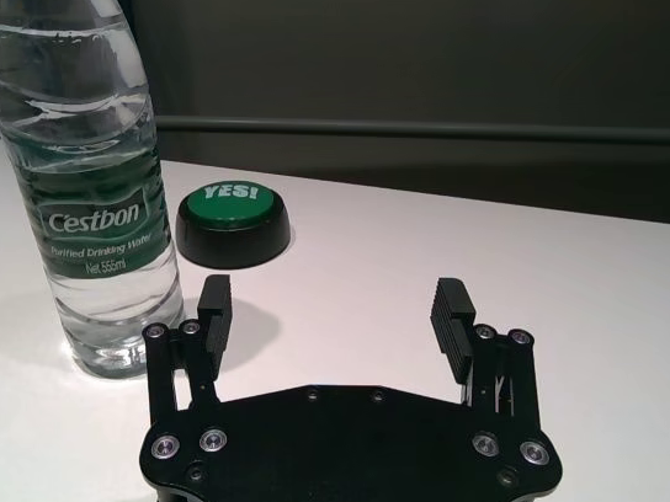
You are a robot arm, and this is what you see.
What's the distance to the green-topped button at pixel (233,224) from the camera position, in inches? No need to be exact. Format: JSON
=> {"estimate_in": 13}
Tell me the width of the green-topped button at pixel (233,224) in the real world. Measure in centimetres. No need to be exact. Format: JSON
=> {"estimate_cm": 8}
